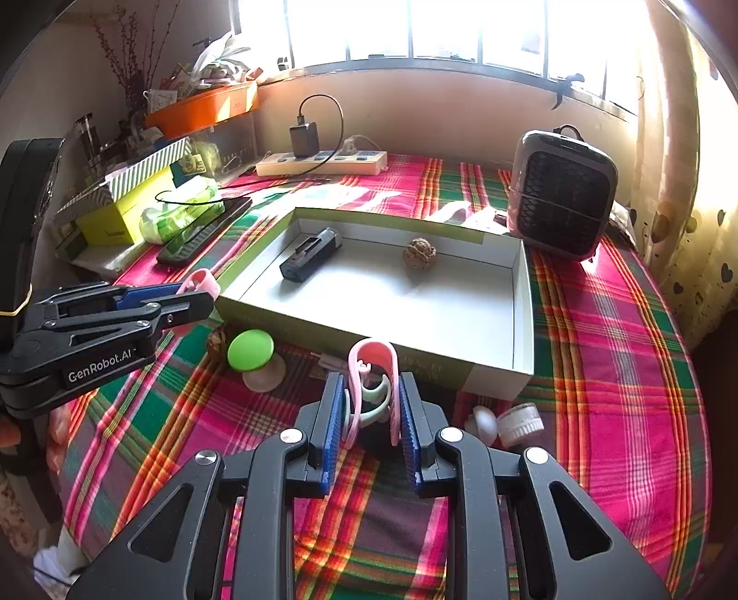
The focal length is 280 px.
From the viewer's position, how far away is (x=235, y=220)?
1.179ft

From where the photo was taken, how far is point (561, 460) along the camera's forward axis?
0.130 m

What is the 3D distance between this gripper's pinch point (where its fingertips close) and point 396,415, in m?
0.028

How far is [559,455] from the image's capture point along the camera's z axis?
0.133 meters

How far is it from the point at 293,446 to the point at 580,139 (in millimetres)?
373

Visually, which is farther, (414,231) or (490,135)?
(490,135)

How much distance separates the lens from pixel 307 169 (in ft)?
1.507

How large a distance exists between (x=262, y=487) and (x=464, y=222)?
33.2 centimetres

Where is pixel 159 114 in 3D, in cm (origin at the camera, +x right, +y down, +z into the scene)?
(-46.3, -43.6, 38.9)

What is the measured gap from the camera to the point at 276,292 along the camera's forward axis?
0.808ft

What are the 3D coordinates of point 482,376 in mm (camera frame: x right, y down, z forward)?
(67, 39, 153)

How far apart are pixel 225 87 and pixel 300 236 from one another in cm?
42.7

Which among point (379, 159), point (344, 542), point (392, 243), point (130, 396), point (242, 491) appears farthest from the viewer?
point (379, 159)

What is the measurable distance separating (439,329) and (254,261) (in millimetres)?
177

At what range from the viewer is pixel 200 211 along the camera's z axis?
0.369 meters

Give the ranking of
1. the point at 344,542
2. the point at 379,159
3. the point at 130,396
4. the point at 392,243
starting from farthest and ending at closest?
the point at 379,159 → the point at 392,243 → the point at 130,396 → the point at 344,542

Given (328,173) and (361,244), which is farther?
(328,173)

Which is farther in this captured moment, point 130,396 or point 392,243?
point 392,243

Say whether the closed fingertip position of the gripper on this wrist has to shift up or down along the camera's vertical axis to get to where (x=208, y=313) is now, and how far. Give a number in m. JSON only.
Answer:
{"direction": "up", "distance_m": 0.034}

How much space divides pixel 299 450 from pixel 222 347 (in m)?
0.141

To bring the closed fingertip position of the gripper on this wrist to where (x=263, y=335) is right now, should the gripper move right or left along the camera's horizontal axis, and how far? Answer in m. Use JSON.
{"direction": "left", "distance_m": 0.069}

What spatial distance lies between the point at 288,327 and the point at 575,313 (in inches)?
9.76

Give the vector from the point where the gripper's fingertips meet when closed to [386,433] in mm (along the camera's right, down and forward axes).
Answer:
(11, 37, 28)

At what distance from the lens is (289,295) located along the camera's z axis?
244 millimetres

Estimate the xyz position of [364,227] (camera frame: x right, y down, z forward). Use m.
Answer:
(-0.002, -0.083, 0.281)

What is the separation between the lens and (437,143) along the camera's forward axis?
0.506 meters

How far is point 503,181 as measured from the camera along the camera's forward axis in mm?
425
